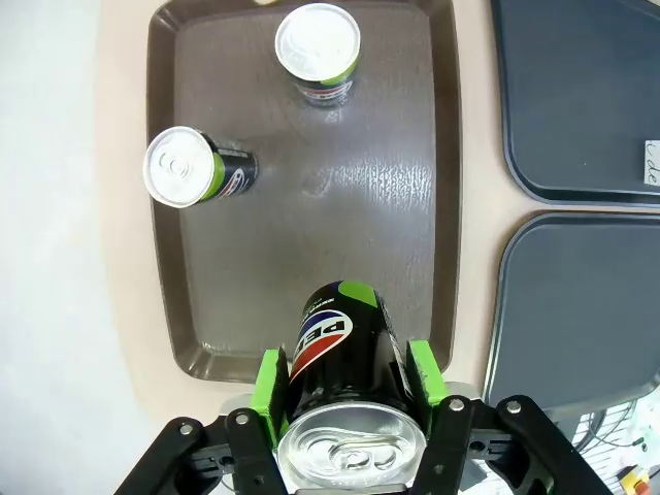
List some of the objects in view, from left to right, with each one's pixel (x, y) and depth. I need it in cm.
- brown tray: [367, 189], 34.0 cm
- dark gray tray: [576, 331], 36.9 cm
- dark gray tray: [580, 79], 30.2 cm

